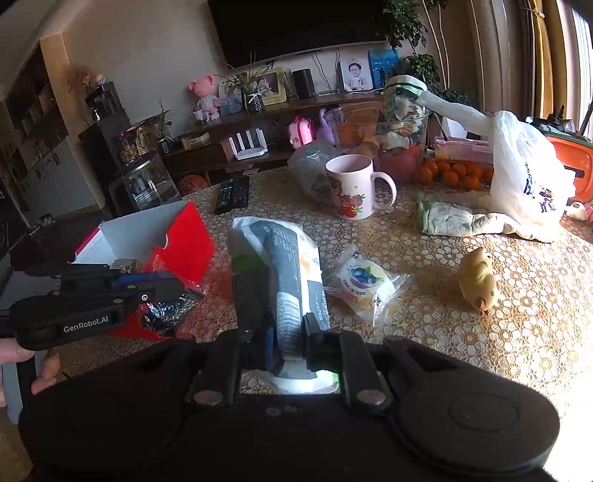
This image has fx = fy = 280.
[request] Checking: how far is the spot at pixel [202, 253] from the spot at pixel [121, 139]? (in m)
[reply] ~2.355 m
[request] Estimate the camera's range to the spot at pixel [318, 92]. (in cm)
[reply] Its depth is about 170.1 cm.
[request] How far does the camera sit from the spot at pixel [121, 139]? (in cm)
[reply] Depth: 202.6 cm.
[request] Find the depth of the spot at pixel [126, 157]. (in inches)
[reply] The depth is 83.1 in.
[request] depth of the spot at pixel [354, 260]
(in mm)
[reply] Roughly 339 mm.
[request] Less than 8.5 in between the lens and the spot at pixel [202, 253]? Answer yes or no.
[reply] No.
